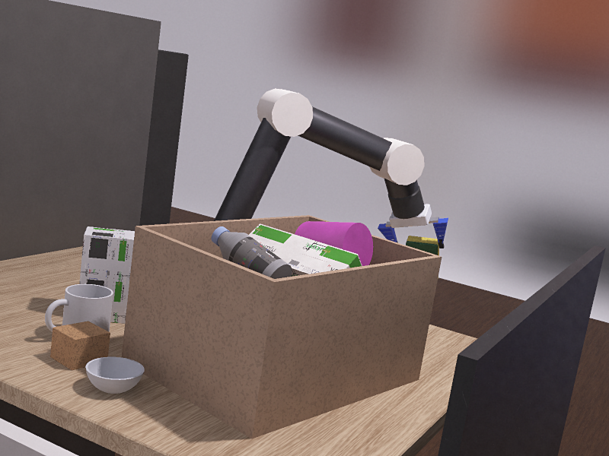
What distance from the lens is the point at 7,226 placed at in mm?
1662

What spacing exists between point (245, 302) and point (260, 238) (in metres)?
0.257

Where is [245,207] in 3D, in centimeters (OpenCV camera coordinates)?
(-11.4, -4.0, 151.2)

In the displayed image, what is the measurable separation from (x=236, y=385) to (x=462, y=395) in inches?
15.24

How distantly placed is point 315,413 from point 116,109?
1023 mm

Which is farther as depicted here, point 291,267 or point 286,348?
point 291,267

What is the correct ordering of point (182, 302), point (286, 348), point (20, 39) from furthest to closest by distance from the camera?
point (20, 39) → point (182, 302) → point (286, 348)

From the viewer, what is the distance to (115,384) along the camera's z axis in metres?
1.099

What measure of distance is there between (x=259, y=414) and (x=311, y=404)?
0.360 feet

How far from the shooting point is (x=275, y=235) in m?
1.282

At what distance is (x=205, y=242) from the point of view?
4.269ft

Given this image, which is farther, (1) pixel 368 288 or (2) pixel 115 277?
(2) pixel 115 277

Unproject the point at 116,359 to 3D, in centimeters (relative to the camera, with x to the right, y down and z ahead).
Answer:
(-27.9, 19.6, 117.0)

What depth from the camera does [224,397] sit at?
42.60 inches

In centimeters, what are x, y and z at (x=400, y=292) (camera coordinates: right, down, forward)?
(15.0, 10.1, 123.5)

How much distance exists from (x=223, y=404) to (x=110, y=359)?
0.659ft

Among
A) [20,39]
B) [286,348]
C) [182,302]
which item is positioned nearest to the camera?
[286,348]

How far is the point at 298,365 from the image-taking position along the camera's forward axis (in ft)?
3.568

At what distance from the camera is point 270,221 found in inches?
55.34

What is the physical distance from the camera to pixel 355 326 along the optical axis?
1.167 meters

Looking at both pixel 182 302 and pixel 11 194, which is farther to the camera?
pixel 11 194

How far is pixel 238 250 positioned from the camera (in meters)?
1.206

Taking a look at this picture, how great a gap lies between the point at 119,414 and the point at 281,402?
0.220m
